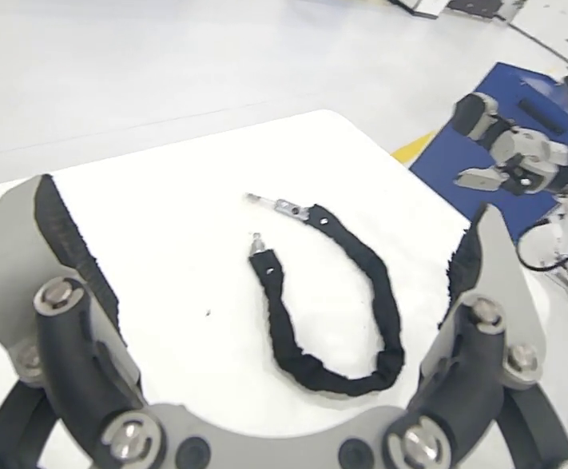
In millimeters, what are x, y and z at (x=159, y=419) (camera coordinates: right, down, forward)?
(-21, 31, 67)

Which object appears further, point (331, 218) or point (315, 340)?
point (331, 218)

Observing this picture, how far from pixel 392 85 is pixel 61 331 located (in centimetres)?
341.3

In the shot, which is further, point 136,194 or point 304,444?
point 136,194

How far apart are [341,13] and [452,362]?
4703mm

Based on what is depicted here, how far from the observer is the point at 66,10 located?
1754 millimetres

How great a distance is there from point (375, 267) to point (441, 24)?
630.6 cm

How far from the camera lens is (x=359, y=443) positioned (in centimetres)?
6.6

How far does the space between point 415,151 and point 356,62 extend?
116.6cm

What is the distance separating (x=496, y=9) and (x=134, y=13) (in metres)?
6.13

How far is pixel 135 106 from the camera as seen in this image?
60.63 inches

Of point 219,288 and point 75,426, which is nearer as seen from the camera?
point 75,426

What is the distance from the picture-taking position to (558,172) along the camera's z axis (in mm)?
424

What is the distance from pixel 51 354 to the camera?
2.93 inches

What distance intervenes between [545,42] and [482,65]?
190.0 cm

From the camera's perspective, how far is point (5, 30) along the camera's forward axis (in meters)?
1.47

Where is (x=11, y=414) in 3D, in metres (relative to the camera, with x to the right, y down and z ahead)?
(-0.057, 0.038, 0.081)

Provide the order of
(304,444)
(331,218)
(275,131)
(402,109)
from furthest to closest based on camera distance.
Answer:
(402,109)
(275,131)
(331,218)
(304,444)

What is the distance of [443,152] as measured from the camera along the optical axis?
4.050ft

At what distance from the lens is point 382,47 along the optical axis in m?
3.70

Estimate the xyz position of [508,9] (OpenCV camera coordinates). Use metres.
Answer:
(3.678, -3.629, 5.741)

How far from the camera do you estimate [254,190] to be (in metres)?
0.56

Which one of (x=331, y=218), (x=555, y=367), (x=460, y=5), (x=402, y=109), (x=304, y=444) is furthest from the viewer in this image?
(x=460, y=5)
